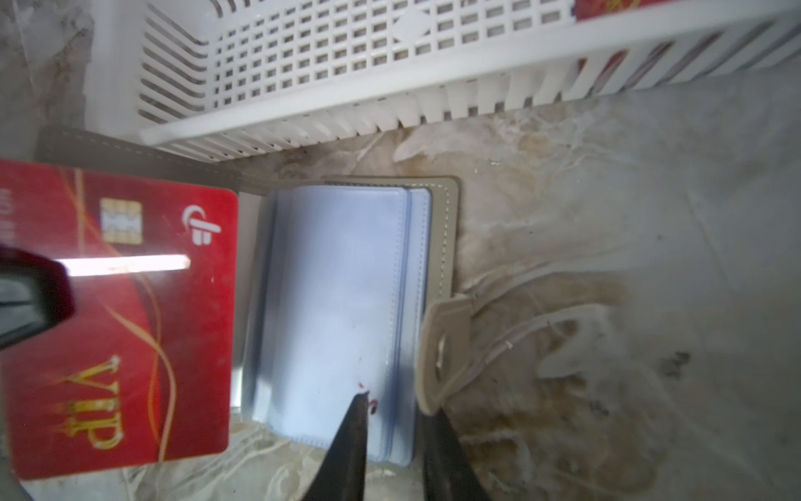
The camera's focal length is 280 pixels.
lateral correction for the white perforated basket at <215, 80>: left
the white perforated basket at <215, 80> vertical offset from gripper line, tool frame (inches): 3.8 up
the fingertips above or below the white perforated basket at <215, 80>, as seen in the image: below
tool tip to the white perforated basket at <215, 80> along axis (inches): 4.7
